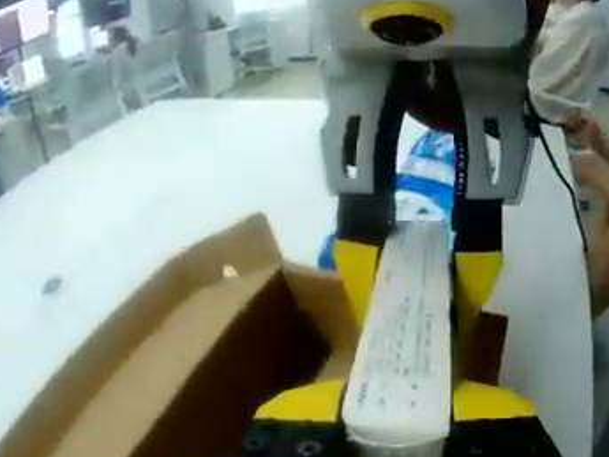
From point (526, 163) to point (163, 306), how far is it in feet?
1.070

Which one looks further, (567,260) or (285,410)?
(567,260)

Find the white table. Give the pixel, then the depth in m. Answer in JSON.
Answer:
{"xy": [119, 203], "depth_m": 0.574}

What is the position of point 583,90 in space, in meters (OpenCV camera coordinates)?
(1.160, -0.604, 1.181)

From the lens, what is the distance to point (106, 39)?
2869 mm

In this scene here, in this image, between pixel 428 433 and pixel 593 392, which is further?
pixel 593 392

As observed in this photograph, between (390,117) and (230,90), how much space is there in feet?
13.775

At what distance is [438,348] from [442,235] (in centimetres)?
6.8

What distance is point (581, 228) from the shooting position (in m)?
0.357

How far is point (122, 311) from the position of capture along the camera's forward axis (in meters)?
0.309

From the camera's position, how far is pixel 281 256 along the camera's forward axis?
10.30 inches

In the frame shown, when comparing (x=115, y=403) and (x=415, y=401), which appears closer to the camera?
(x=415, y=401)

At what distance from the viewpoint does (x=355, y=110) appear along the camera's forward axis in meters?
0.154

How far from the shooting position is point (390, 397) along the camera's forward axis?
0.087m

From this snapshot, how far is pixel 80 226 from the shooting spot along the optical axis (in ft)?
1.754

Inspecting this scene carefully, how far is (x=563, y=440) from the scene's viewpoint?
0.182m

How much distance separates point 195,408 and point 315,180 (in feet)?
1.276

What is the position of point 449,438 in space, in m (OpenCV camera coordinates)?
(0.031, 0.050, 0.073)
